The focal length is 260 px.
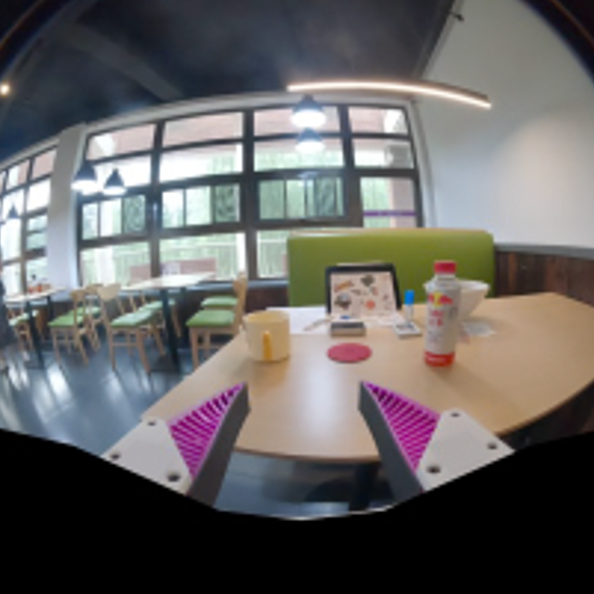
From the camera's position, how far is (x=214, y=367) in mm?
456

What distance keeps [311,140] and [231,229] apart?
146.6cm

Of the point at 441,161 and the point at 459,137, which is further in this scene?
the point at 441,161

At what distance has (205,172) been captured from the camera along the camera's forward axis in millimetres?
2887

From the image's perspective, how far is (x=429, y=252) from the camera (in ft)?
4.234

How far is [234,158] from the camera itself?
286.5 cm

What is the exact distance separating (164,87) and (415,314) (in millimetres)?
3358

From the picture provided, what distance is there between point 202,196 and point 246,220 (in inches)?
26.84

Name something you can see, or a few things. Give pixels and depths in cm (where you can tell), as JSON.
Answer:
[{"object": "open laptop", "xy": [359, 291], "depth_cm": 83.7}, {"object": "round wooden table", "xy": [326, 400], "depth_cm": 33.7}, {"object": "cup", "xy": [474, 305], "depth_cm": 56.2}, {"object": "yellow mug", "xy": [267, 335], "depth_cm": 46.5}, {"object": "clear bottle", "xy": [438, 317]}]

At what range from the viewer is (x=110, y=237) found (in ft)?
9.364

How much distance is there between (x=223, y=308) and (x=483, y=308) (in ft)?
7.443

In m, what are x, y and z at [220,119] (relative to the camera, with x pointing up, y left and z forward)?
(2.329, 1.040, 2.710)

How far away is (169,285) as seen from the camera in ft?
6.987

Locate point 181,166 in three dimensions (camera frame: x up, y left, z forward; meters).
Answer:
(1.688, 1.532, 2.837)

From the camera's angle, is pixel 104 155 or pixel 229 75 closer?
pixel 229 75

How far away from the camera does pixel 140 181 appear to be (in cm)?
275.2

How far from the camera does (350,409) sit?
308mm

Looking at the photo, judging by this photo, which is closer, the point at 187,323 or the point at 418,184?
the point at 187,323
